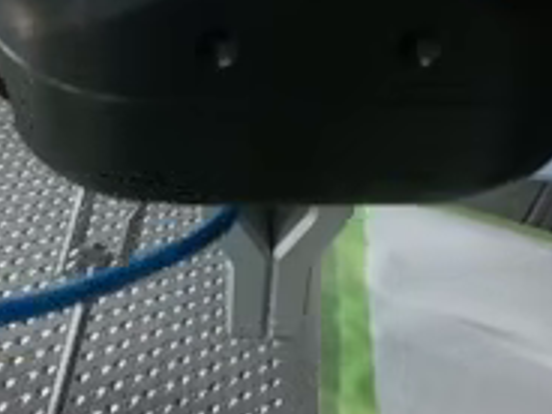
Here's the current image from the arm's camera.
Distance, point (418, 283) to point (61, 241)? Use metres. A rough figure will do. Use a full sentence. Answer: The direct distance between point (418, 283) and point (61, 241) works out to 0.30 m.
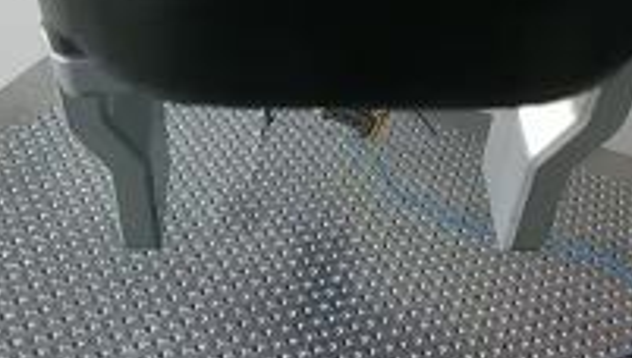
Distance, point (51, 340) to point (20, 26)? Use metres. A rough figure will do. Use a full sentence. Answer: The direct distance between point (51, 340) and point (20, 26) works out to 1.18 m.
